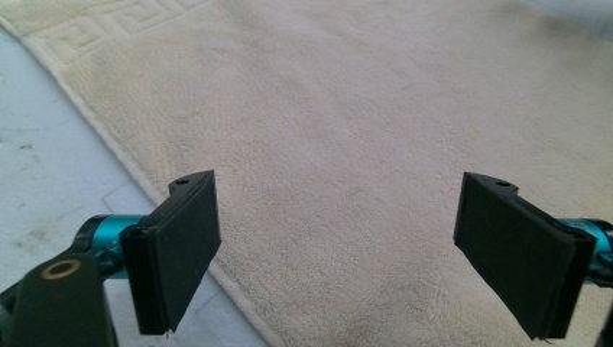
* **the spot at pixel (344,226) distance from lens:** 14.8 cm
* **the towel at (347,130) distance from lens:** 18.3 cm
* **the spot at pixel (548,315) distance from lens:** 6.6 cm
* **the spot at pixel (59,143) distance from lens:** 16.0 cm
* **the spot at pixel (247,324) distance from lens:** 12.0 cm
